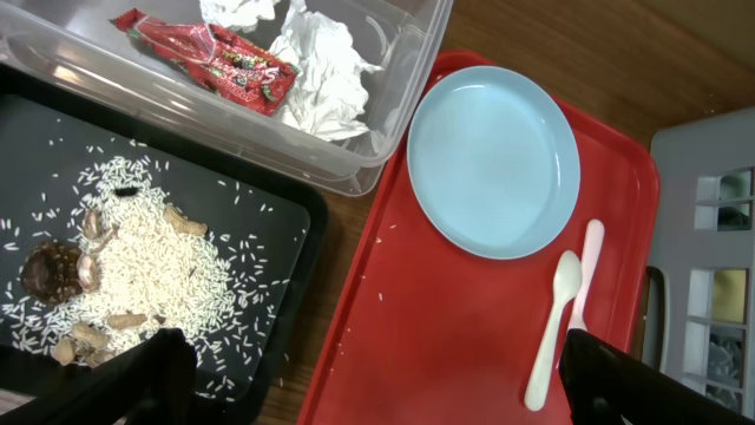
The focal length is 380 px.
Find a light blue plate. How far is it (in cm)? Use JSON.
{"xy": [493, 157], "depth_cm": 38.0}
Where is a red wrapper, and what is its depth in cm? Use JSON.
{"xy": [229, 65], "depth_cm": 30.1}
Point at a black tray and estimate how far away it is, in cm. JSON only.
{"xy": [32, 376], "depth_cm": 25.6}
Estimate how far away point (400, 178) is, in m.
0.351
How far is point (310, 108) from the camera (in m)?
0.317
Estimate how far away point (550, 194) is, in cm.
38.9
